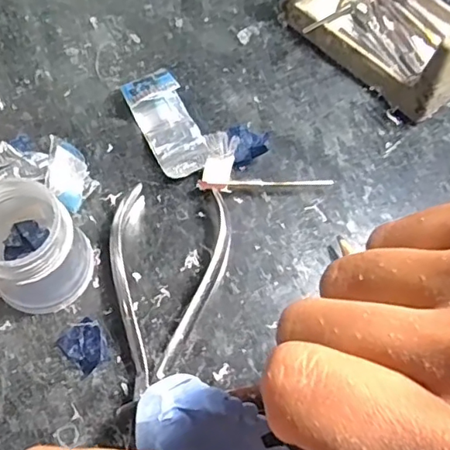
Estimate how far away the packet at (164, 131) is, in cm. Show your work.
Opposite edges: (145, 77), (191, 175)
Physical size ≈ 5.3 cm
Apparent size = √((191 − 145)² + (175 − 77)²) = 108 px
Focal length ≈ 540 px
Distance = focal length × physical size ÷ apparent size = 540 × 5.3 ÷ 108 = 26.5 cm
